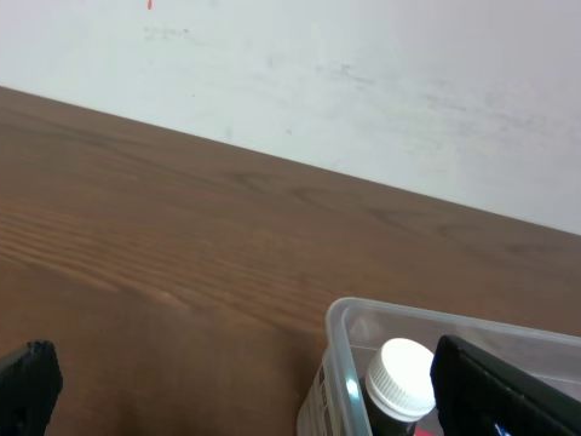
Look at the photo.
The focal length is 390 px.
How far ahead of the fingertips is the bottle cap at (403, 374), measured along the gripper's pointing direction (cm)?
~4.7 cm
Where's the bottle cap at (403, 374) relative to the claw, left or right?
right
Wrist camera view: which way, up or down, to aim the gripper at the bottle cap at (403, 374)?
down
